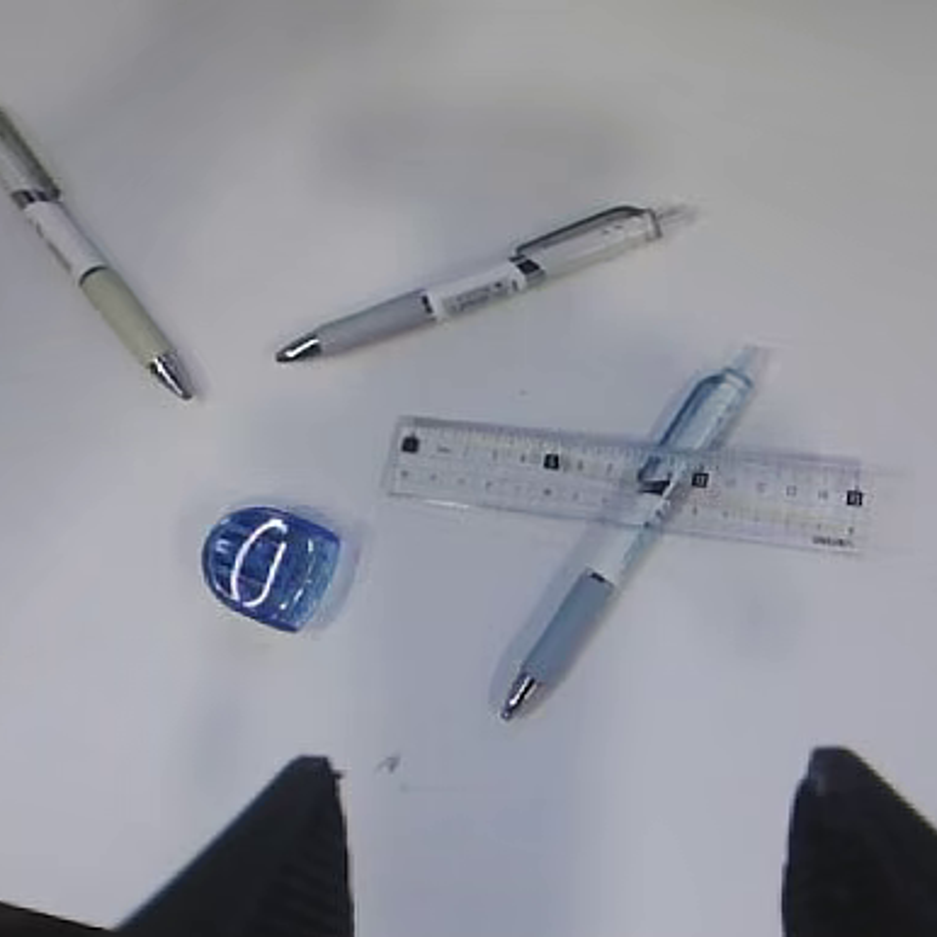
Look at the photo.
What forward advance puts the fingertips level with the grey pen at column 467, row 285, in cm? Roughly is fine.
30 centimeters.
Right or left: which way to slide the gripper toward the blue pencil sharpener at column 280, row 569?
Left.
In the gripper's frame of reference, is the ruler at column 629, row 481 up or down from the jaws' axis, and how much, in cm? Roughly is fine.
Down: 7 centimeters.
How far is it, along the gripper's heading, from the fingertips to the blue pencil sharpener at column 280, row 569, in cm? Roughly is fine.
25 centimeters.
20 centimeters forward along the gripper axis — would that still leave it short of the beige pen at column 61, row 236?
Yes.
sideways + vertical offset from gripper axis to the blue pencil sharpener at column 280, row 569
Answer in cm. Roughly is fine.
Left: 9 centimeters and down: 10 centimeters.
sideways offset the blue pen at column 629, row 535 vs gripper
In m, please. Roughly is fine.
Right: 0.03 meters.
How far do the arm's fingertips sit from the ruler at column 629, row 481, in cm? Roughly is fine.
28 centimeters.
